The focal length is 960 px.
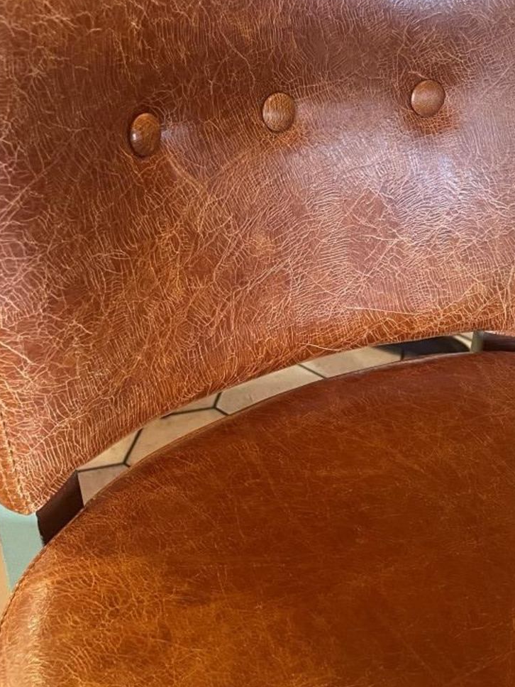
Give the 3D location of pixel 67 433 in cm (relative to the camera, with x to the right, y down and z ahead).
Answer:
(-12, 6, 62)

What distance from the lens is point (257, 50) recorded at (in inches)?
24.5

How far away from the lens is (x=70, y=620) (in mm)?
579

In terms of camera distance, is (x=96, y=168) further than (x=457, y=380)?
No

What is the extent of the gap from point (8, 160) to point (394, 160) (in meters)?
0.30

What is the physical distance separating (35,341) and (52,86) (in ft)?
0.49

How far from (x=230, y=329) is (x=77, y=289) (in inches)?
5.4

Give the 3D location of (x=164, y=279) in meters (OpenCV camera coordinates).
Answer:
(-0.06, -0.04, 0.64)

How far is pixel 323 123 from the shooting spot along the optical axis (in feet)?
2.22

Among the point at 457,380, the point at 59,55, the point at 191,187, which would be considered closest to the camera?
the point at 59,55

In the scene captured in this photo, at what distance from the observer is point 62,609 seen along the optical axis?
1.92ft

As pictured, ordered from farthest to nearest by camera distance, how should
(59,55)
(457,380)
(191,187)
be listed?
1. (457,380)
2. (191,187)
3. (59,55)

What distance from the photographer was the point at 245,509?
65 centimetres

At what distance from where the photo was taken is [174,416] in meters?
1.54

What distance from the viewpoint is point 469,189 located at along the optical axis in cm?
74

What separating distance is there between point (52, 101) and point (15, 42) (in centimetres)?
4

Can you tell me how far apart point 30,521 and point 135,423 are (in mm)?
91

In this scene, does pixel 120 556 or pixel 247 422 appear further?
pixel 247 422

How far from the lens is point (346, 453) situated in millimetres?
700

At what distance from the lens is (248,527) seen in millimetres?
636

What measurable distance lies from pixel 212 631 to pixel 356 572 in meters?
0.10

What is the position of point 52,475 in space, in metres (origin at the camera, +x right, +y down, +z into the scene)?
(-0.13, 0.08, 0.62)
